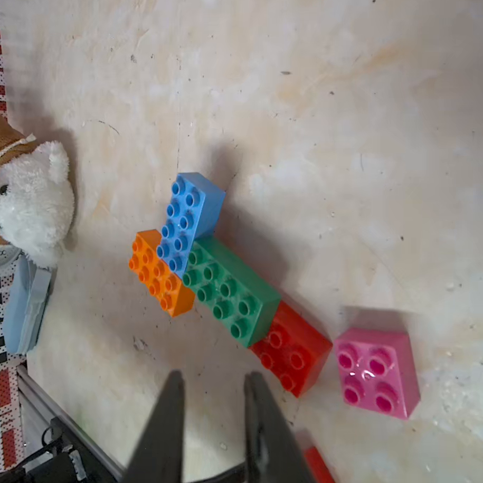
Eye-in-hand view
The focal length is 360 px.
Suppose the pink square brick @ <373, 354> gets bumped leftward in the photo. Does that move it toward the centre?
yes

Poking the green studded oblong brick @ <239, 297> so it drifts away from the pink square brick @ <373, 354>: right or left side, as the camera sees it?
right

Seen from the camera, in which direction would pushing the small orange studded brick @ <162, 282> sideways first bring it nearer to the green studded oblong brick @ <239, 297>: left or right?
right

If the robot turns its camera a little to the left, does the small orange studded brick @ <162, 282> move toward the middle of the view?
yes

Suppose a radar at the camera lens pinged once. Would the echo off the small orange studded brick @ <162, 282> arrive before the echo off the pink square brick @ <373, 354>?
no

